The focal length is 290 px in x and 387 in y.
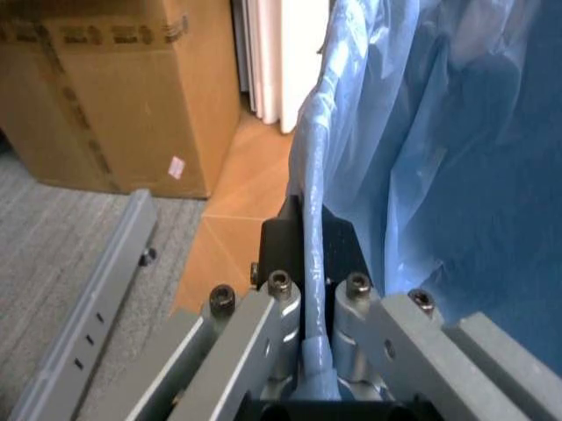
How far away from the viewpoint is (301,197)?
0.399 ft

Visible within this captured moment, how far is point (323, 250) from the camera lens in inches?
4.23

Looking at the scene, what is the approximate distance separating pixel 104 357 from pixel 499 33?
62.1cm

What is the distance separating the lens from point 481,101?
188 millimetres

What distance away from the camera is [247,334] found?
74 millimetres

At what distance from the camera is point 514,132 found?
187 millimetres

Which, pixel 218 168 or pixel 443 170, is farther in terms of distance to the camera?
pixel 218 168

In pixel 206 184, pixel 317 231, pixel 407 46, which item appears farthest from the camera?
pixel 206 184

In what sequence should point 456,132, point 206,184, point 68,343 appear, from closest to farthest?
point 456,132 → point 68,343 → point 206,184

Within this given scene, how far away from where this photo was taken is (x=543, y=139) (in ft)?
0.588

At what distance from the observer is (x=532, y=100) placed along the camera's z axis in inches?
6.85

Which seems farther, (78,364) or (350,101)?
(78,364)

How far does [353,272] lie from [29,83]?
788 millimetres

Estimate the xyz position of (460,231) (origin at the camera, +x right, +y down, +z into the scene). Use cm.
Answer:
(15.2, 1.3, 23.8)

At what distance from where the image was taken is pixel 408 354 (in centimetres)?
6.9

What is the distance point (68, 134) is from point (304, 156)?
2.492 feet

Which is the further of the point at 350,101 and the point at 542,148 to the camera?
the point at 542,148

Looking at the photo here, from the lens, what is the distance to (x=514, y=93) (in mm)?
177

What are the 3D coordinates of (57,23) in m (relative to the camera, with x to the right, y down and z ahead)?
(-0.410, -0.261, 0.521)

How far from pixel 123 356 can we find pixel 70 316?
10.5 cm

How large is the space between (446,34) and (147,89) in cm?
55.7

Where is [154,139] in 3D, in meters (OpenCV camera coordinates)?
(-0.283, -0.124, 0.639)

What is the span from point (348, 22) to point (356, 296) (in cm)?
9.8
